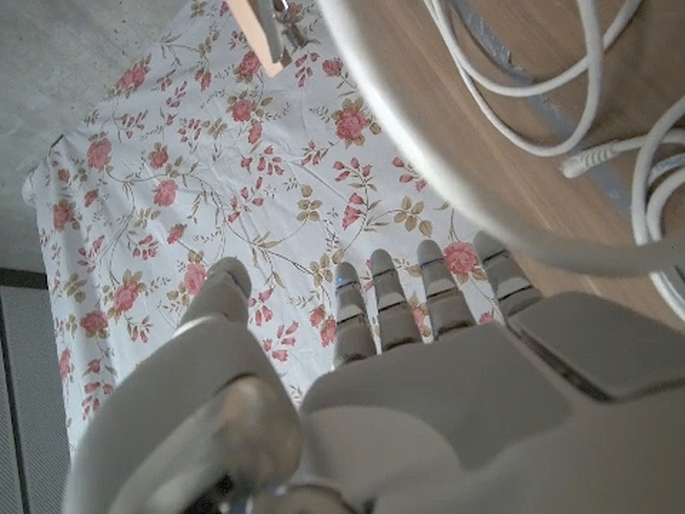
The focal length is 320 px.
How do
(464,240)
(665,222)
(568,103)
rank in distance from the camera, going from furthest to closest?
(464,240), (568,103), (665,222)

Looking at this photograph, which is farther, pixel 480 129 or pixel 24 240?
pixel 24 240

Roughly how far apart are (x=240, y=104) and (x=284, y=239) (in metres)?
0.304

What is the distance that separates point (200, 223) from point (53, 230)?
0.441 metres

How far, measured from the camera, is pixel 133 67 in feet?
2.663

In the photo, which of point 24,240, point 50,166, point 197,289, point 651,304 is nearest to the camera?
point 651,304

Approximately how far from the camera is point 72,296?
0.669m

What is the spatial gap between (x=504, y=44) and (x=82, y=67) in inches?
43.59

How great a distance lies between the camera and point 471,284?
1.482 feet

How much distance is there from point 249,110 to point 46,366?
134.8cm

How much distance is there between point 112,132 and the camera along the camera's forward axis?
2.562 feet

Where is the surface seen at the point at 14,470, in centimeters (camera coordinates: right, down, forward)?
(-109.1, 65.3, 100.7)

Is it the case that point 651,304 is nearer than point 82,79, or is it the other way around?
point 651,304

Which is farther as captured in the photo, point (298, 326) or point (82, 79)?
point (82, 79)

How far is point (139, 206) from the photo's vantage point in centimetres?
68.6

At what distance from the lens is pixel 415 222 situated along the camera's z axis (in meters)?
0.495

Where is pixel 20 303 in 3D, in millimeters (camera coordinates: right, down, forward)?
(-1348, 179, 1283)

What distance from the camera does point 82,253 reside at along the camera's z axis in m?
0.708

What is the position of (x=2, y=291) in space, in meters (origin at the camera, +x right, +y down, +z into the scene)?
(-1.387, 0.132, 1.246)

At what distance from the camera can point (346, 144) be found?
0.562 m

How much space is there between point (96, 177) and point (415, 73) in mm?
772

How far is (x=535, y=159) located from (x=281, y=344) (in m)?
0.407

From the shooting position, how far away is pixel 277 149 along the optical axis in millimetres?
607
